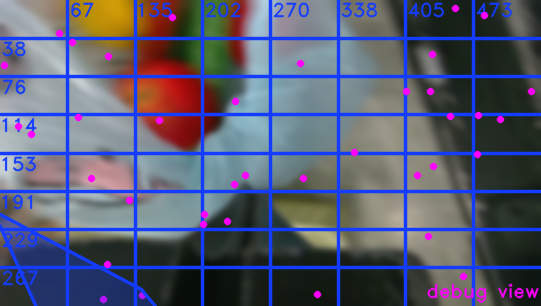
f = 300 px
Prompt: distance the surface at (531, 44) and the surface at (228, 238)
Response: 259 millimeters

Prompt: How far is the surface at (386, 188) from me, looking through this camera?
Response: 270 millimeters

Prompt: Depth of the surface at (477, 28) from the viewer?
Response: 226 millimeters

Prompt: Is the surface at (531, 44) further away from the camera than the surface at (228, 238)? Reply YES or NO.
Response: YES

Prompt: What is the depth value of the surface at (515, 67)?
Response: 220 millimeters

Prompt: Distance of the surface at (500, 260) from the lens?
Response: 244 millimeters

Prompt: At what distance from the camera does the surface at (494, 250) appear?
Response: 245 millimeters

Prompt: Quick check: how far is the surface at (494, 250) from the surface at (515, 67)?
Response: 144 millimeters

